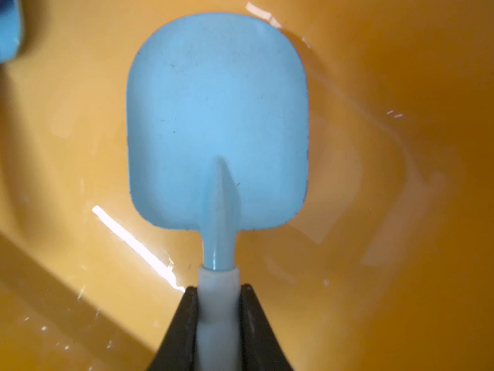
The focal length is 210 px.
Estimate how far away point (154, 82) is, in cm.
9.0
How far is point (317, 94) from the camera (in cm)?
10.8
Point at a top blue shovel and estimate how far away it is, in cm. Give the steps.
Position in the image: (218, 109)
Opposite edges: (130, 192), (306, 189)
Apparent size = sqrt((306 - 130)^2 + (192 - 189)^2) = 176 px
Real size ≈ 7.8 cm
Depth = focal length * real size / apparent size = 210 * 7.8 / 176 = 9.3 cm
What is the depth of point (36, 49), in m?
0.113
